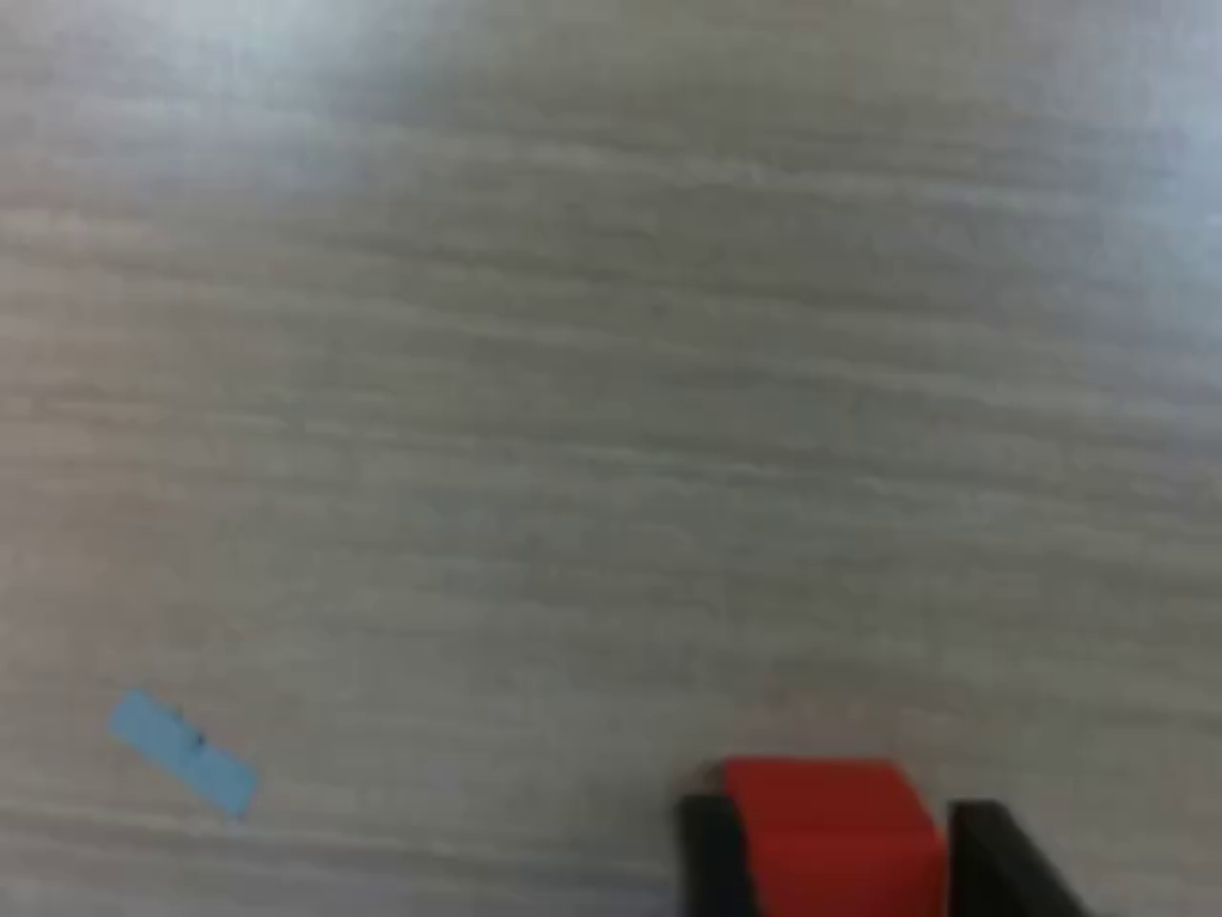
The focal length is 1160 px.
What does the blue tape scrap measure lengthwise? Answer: About 2.4 cm
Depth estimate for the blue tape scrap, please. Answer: About 17.1 cm
